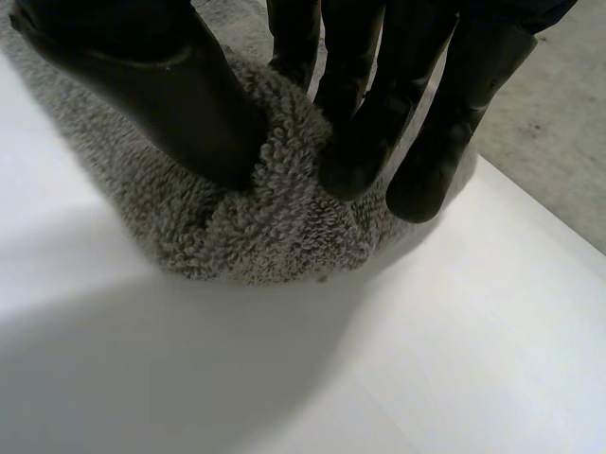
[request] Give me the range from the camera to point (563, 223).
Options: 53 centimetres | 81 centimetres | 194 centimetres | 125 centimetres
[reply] 53 centimetres
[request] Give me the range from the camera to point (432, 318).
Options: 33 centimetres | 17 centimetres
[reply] 17 centimetres
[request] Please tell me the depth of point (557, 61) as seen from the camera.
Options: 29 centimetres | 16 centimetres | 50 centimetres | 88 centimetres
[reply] 50 centimetres
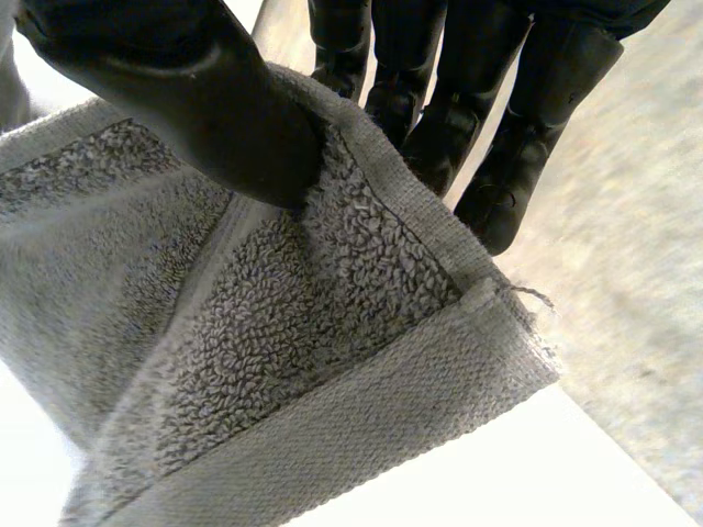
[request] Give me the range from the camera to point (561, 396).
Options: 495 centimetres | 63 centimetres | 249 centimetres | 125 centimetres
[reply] 63 centimetres
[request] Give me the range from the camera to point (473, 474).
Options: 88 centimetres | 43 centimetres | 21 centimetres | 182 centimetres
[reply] 43 centimetres
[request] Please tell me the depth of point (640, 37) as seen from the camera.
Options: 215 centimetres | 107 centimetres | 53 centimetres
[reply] 53 centimetres
